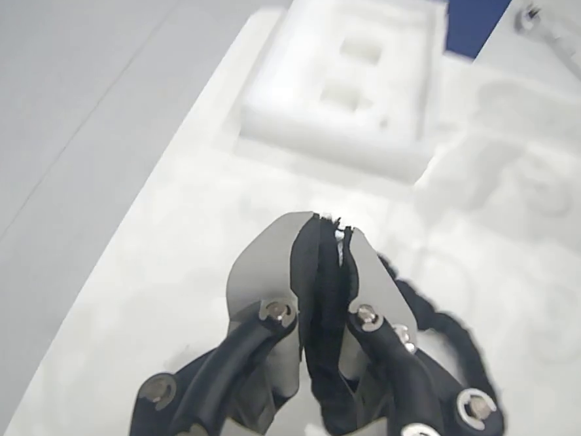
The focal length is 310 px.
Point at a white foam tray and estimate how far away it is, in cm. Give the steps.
Pixel: (332, 146)
Opposite edges: (271, 49), (435, 95)
Span in the image = √((435 − 271)² + (95 − 49)²) = 170 px
Actual span ≈ 19.3 cm
Distance from the camera = focal length × actual span ÷ span in the image = 310 × 19.3 ÷ 170 = 35.2 cm
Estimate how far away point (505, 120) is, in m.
0.405
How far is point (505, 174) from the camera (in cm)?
36.5
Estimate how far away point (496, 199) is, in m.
0.347
